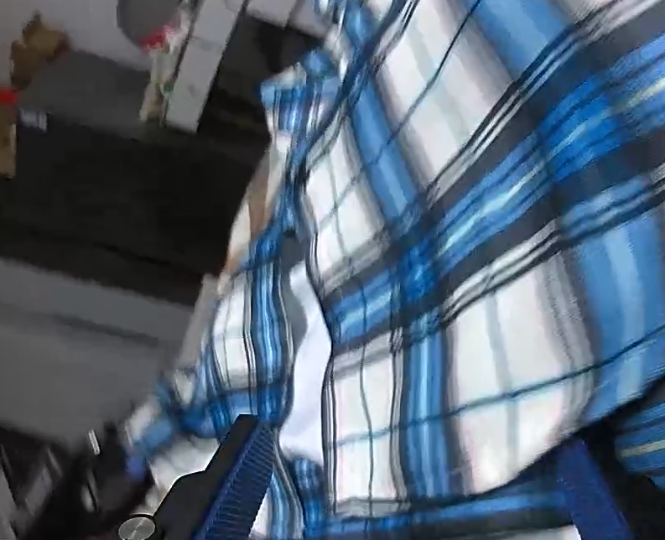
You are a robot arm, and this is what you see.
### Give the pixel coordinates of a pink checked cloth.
I can't tell, because I don't see any pink checked cloth.

